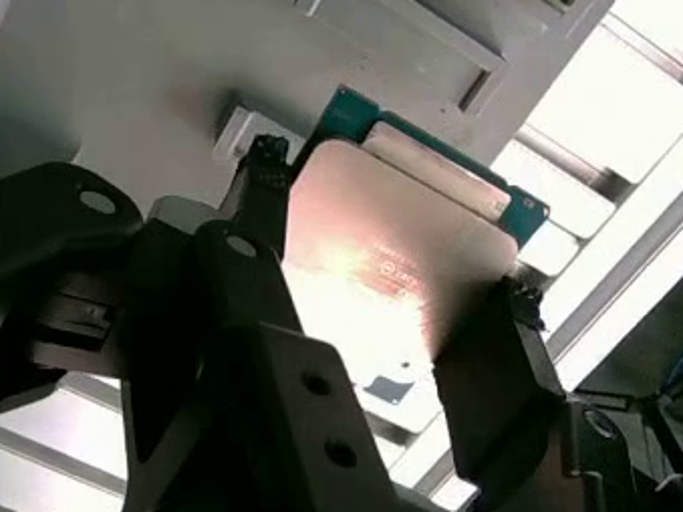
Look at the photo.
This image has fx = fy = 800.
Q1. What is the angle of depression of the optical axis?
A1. 60°

